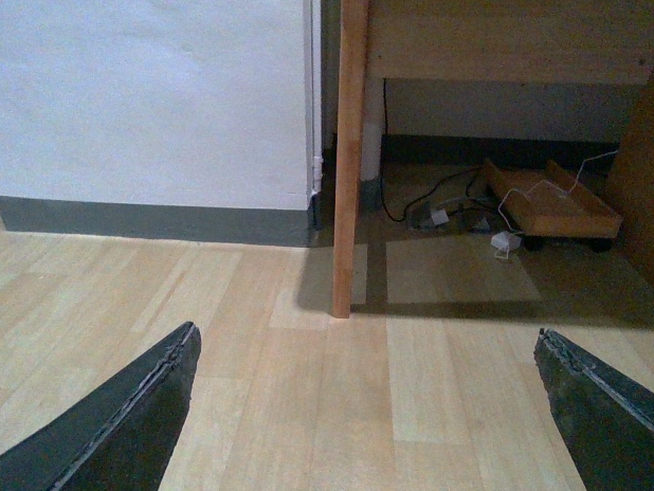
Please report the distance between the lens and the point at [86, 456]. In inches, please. 2.4in
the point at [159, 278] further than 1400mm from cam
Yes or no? No
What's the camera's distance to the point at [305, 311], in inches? 36.0in
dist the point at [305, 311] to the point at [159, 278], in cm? 37.5cm
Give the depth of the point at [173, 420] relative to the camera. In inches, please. 3.4in
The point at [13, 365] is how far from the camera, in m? 0.777m
